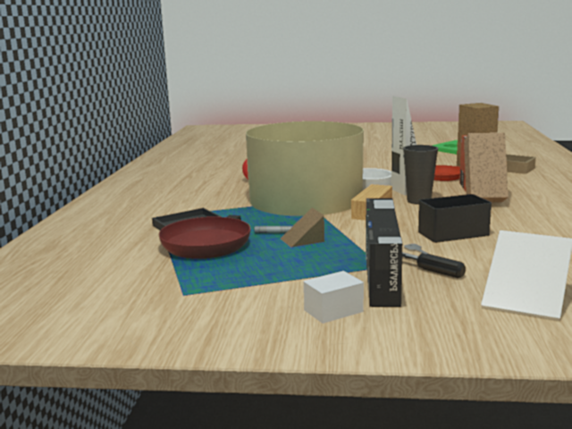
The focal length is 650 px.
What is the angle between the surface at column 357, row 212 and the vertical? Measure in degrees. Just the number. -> 0
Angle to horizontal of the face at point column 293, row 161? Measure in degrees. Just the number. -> 90
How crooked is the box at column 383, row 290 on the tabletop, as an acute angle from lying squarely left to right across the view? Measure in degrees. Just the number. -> 85
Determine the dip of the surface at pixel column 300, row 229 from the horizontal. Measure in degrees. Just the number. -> 38
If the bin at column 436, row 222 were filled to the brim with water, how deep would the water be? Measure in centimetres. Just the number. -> 5.3
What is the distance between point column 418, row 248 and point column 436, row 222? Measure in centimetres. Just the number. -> 5.3
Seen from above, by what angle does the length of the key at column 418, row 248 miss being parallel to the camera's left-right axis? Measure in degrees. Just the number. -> 65
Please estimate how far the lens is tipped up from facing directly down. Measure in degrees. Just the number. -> 73
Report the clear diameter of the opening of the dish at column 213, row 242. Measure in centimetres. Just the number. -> 14.2
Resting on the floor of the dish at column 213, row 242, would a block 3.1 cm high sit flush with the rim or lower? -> no
